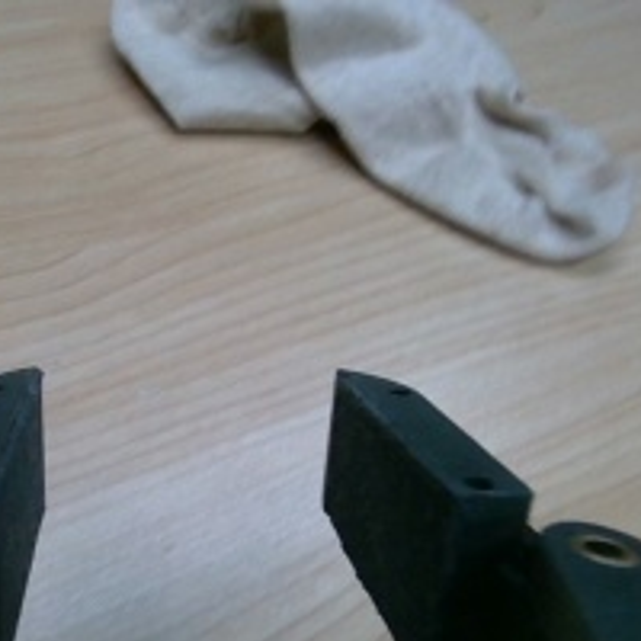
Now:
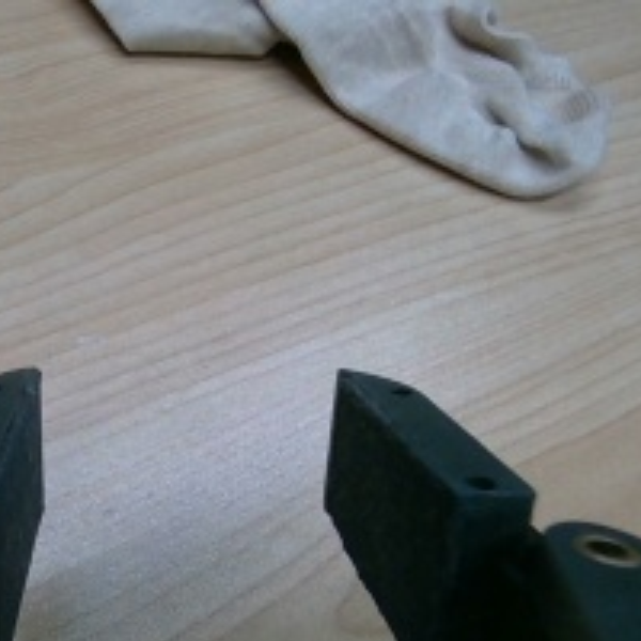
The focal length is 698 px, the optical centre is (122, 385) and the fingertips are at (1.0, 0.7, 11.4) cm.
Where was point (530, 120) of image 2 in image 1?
[557, 190]
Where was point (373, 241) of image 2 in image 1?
[410, 303]
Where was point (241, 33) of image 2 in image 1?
[285, 113]
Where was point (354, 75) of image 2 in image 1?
[390, 149]
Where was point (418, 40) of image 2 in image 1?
[449, 117]
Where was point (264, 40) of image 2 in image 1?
[305, 119]
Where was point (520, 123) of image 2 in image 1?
[549, 193]
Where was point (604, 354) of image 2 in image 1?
[632, 409]
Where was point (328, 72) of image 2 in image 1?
[366, 147]
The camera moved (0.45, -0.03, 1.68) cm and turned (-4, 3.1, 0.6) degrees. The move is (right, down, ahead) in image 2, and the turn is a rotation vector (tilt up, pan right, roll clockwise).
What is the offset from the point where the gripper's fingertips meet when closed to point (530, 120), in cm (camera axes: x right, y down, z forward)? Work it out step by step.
Match in image 1: (557, 190)
Lens distortion: small
Without the rotation = (557, 190) rotated by (4, -3.1, -0.6) degrees = (513, 139)
Parallax in y = 139 − 120 = 19 px
Pixels from centre = 139 − 385 = -246 px
Depth = (focal length × move down − pixels from centre × move ahead) / parallax = (698 × (-0.03) − (-246) × 1.68) / 19 = (-20.94 − (-413.28)) / 19 = 392.34 / 19 = 20.6 cm
Right of the camera ≈ 12.2 cm
Down from the camera ≈ -7.9 cm
From the fingertips = (right, down, depth) − fingertips = (12.2, -7.9, 20.6) − (1.0, 0.7, 11.4) = (11.2, -8.6, 9.2) cm
Between the fingers? no
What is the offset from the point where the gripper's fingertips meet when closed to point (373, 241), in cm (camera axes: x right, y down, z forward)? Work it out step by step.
Match in image 1: (410, 303)
Lens distortion: small, but the shift is too small to rely on once the turn is undone
Depth by eye ≈ 18.0 cm
Right of the camera = (x − centre x) × depth / focal length = (373 − 122) × 18.0 / 698 = 6.5 cm
Down from the camera = (y − centre y) × depth / focal length = (241 − 385) × 18.0 / 698 = -3.7 cm
From the fingertips = (right, down, depth) − fingertips = (6.5, -3.7, 18.0) − (1.0, 0.7, 11.4) = (5.5, -4.4, 6.6) cm
Between the fingers? no
